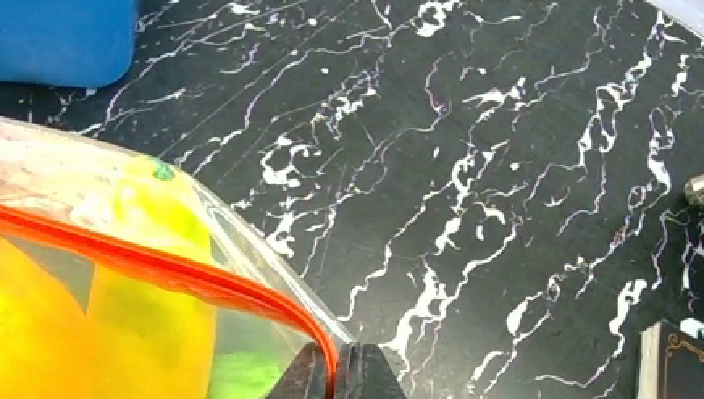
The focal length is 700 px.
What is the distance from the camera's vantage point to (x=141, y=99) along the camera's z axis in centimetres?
47.9

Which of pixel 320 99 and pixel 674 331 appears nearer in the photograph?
pixel 674 331

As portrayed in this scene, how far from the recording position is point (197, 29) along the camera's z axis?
20.56 inches

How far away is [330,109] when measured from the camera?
506 millimetres

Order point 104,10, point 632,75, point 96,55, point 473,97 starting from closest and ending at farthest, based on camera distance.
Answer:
point 104,10, point 96,55, point 473,97, point 632,75

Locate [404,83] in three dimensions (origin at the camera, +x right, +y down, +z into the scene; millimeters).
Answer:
(40, -85, 532)

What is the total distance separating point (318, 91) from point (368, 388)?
1.356 ft

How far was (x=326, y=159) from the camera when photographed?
48.1cm

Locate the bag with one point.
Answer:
(13, 163)

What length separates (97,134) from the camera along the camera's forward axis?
45.8 centimetres

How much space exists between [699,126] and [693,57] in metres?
0.080

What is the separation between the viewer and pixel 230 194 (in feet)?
1.481

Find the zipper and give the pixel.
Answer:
(13, 226)

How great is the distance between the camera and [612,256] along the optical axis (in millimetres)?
481

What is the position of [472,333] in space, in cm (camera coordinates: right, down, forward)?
(7.5, 8.4, 42.9)

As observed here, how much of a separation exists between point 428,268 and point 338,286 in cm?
6.1

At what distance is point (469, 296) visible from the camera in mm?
443

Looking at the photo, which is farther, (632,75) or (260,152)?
(632,75)

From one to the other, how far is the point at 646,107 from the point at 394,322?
0.982ft
